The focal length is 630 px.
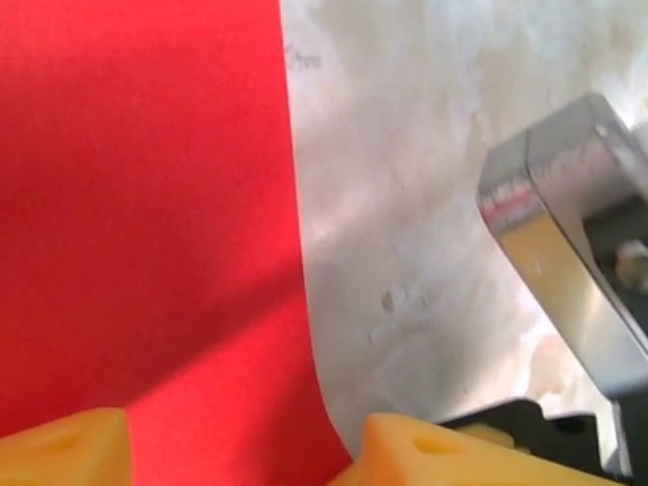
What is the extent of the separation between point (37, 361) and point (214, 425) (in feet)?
0.148

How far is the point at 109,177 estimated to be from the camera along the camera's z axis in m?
0.113

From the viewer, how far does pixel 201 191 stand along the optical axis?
0.420 ft

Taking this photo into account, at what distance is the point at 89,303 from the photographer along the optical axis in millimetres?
114

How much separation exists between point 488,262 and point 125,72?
0.135 metres

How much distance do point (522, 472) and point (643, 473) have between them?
0.157 feet

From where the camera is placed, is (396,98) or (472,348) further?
(472,348)

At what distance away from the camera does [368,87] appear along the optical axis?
15.8 cm

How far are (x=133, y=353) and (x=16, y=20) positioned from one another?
66 mm

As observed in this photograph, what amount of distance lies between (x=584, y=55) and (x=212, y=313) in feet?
0.571

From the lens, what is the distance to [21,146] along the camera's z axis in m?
0.101

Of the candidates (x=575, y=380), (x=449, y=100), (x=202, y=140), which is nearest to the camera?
(x=202, y=140)

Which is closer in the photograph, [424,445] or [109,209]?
[424,445]

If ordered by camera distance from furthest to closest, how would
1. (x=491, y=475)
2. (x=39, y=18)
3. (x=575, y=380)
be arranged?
(x=575, y=380), (x=39, y=18), (x=491, y=475)

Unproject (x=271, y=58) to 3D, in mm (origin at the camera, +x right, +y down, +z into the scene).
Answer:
(-11, -40, 136)

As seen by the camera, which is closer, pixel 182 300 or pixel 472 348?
pixel 182 300

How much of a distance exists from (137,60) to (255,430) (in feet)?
0.287

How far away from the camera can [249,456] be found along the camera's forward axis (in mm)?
149

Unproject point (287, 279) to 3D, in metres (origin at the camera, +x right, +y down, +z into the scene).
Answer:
(-0.009, 0.009, 0.149)

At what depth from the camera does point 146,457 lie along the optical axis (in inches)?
5.05

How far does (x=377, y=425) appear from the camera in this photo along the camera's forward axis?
8.8 centimetres

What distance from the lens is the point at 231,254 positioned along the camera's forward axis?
136 millimetres

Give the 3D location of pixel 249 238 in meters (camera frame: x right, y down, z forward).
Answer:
(-0.017, -0.001, 0.139)
